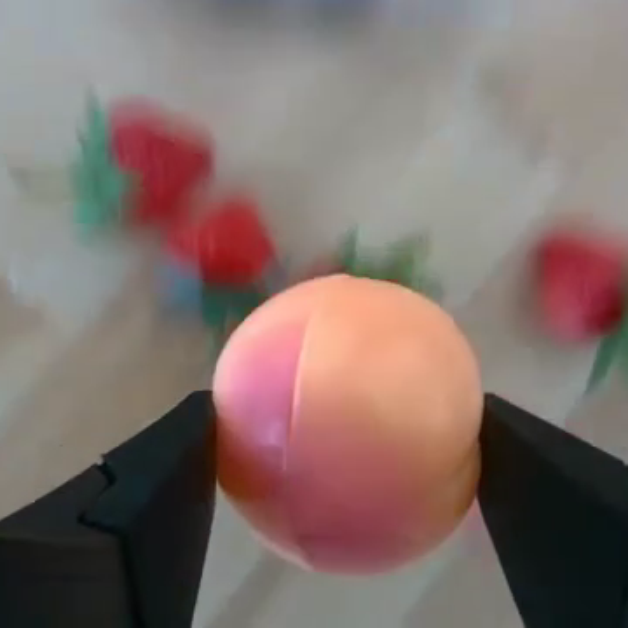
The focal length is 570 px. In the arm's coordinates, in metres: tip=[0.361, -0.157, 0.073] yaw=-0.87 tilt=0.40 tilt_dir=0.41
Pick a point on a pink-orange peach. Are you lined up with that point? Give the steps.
Pink-orange peach: at (346, 381)
Spot straight below the gripper: (343, 417)
Error right in the picture: about -0.002 m
Error up in the picture: about 0.008 m
Picture right, in the arm's axes = (cos(yaw), sin(yaw)) = (cos(-0.87), sin(-0.87)) = (0.645, -0.764)
Picture up, in the arm's axes = (-sin(yaw), cos(yaw)) = (0.764, 0.645)
Move = error right * picture right + error up * picture up = -0.002 * (0.645, -0.764) + 0.008 * (0.764, 0.645) = (0.005, 0.007) m
Target = tip + move = (0.361, -0.157) + (0.005, 0.007) = (0.366, -0.150) m
Length of the move = sqrt(0.005^2 + 0.007^2) = 0.009 m
Lined up (within 0.02 m)? 0.009 < 0.02, so yes
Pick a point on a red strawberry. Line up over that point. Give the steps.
Red strawberry: at (159, 147)
Spot straight below the gripper: (343, 417)
Error right in the picture: about -0.041 m
Error up in the picture: about 0.072 m
Picture right, in the arm's axes = (cos(yaw), sin(yaw)) = (cos(-0.87), sin(-0.87)) = (0.645, -0.764)
Picture up, in the arm's axes = (-sin(yaw), cos(yaw)) = (0.764, 0.645)
Move = error right * picture right + error up * picture up = -0.041 * (0.645, -0.764) + 0.072 * (0.764, 0.645) = (0.029, 0.078) m
Target = tip + move = (0.361, -0.157) + (0.029, 0.078) = (0.390, -0.079) m
Length of the move = sqrt(0.029^2 + 0.078^2) = 0.083 m
Lined up before moving (within 0.02 m)? 0.083 >= 0.02, so no
